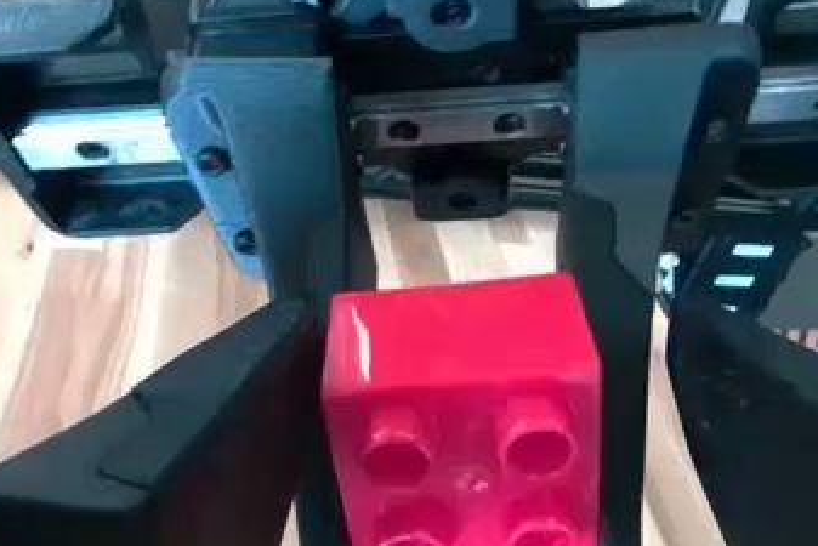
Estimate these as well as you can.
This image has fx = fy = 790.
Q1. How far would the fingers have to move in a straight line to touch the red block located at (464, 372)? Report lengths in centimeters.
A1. 2.0

